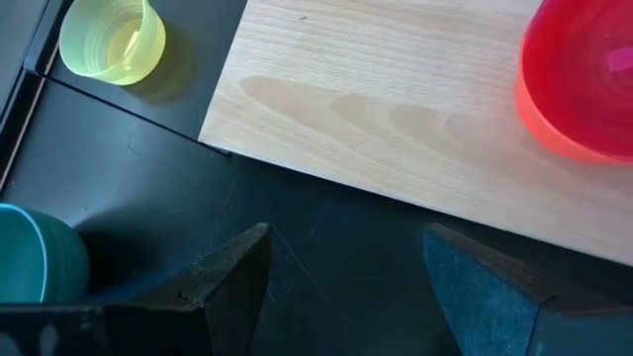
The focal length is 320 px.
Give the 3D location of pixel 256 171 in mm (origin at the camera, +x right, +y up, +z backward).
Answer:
(-63, 10, -323)

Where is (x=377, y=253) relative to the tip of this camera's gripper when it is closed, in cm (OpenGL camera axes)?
(4.0, -4.3, -16.8)

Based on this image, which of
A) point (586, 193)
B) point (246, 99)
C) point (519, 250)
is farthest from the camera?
point (246, 99)

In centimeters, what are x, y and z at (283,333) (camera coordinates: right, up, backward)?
(-3.2, -13.8, -29.0)

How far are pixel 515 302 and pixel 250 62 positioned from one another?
0.926 feet

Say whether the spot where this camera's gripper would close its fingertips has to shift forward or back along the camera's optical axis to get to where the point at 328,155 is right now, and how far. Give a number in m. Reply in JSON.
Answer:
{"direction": "forward", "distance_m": 0.148}

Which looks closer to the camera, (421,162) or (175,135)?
(421,162)

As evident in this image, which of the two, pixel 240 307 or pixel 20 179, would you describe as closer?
pixel 240 307

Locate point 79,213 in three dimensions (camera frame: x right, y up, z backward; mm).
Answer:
(-287, -38, -380)

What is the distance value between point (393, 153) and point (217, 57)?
238 mm

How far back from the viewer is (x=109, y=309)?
3.7cm

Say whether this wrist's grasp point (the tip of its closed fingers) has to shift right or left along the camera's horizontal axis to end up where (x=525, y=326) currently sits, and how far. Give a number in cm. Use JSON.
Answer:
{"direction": "right", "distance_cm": 3.0}

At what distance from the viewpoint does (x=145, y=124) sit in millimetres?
373

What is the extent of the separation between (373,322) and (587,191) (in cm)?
18.2

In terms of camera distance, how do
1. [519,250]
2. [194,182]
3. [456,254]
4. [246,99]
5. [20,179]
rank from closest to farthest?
[456,254]
[519,250]
[246,99]
[194,182]
[20,179]

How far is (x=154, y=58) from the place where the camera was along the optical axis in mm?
372

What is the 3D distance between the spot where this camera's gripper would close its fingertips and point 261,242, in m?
0.032

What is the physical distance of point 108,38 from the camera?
0.401 meters

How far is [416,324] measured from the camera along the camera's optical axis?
25.9 centimetres

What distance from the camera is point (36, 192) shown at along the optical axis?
0.405 m

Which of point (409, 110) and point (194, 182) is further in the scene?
point (194, 182)

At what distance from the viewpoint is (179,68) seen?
37.2 cm

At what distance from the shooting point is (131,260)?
1.145 feet

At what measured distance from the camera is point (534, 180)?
0.702 feet

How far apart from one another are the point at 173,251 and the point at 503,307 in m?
0.334

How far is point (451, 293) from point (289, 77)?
9.19 inches

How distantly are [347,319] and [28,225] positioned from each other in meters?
0.353
